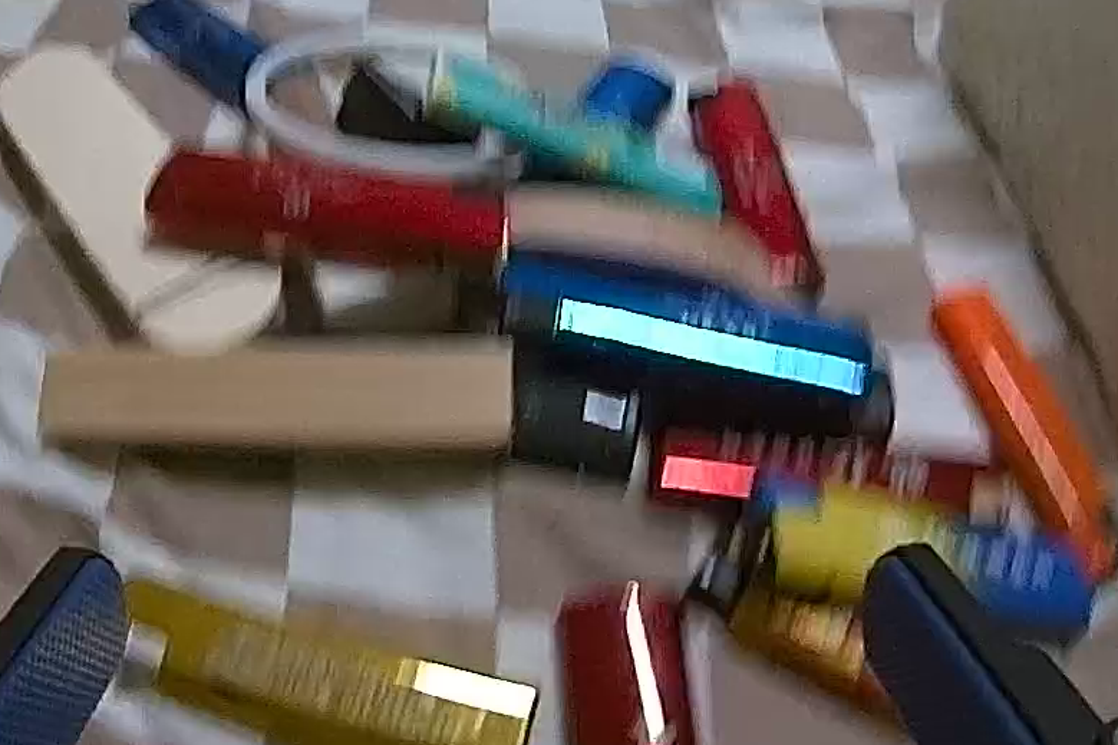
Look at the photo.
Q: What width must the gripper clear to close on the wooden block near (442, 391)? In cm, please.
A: 2.1 centimeters
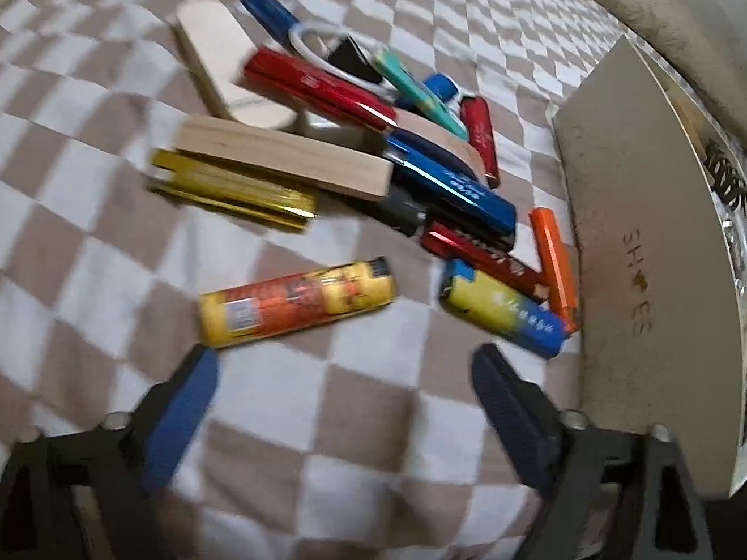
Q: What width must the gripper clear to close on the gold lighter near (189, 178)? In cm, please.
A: 1.8 centimeters
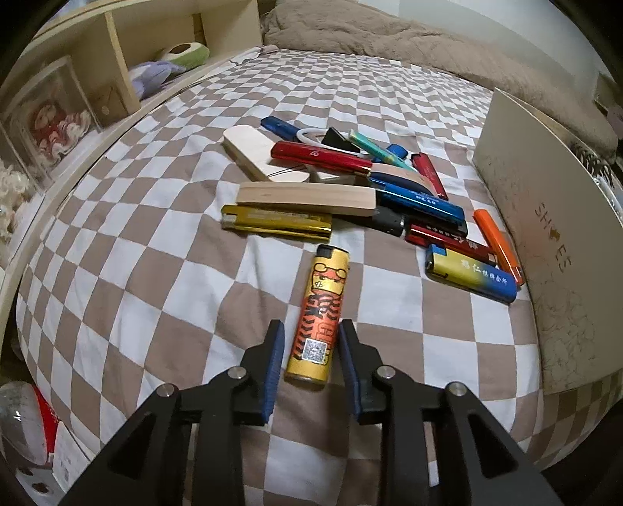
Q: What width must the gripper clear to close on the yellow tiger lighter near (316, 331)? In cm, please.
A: 2.0 centimeters
